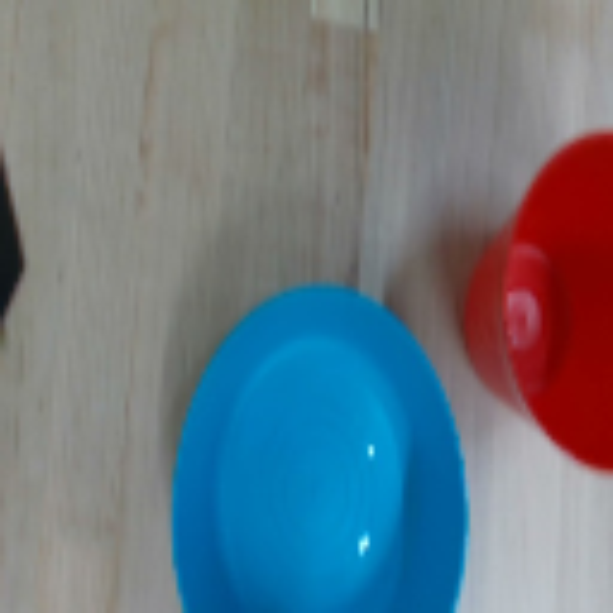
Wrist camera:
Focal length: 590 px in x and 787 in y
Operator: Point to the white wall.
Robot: I can't tell, because I don't see any white wall.
Operator: Point to the red cup, then give the depth in inches.
Robot: (557, 304), 10.9in
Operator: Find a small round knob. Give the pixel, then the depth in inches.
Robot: This image doesn't seem to have a small round knob in it.
